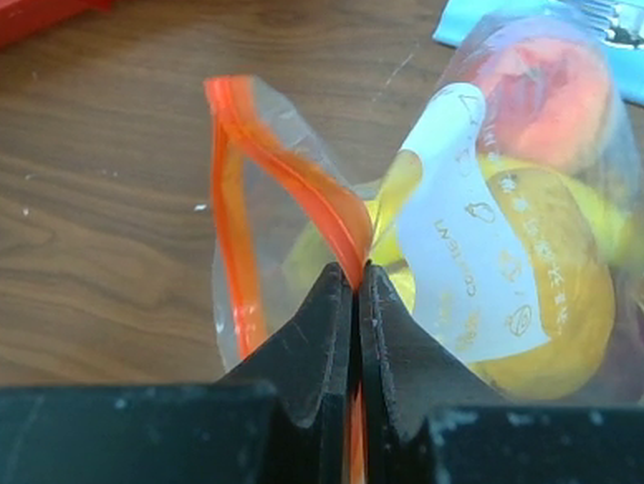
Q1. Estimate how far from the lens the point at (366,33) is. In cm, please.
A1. 40.2

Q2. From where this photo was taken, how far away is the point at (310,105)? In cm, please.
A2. 41.8

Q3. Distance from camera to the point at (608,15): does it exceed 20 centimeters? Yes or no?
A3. Yes.

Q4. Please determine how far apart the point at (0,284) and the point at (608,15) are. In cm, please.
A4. 46.9

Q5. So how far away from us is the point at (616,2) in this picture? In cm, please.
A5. 34.5

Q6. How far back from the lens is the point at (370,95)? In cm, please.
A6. 40.4

